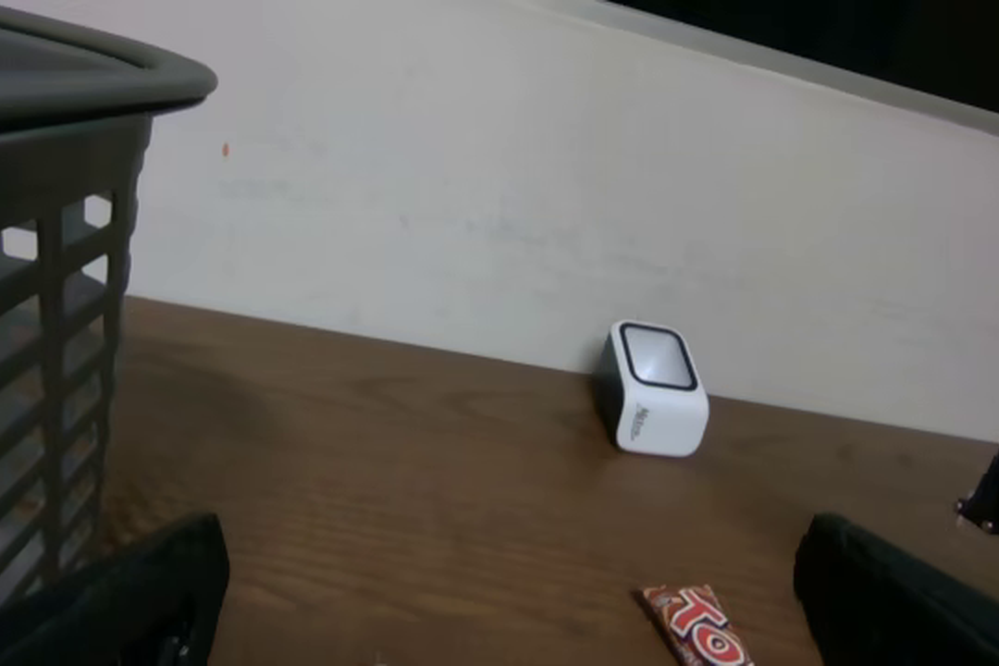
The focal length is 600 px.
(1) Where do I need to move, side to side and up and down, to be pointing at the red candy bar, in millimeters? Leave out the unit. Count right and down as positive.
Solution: [113, 253]
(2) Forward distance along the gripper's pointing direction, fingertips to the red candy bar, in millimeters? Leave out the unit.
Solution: 193
